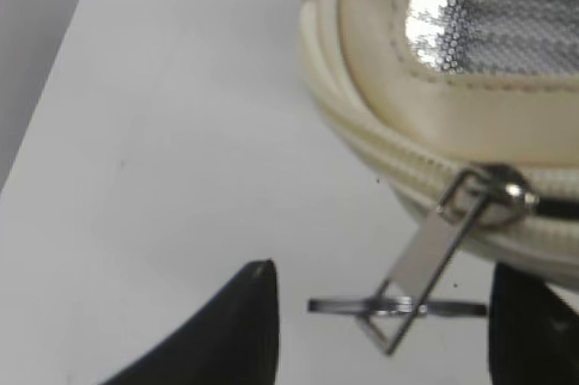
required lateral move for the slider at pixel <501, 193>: right
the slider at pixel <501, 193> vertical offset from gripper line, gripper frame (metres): 0.04 up
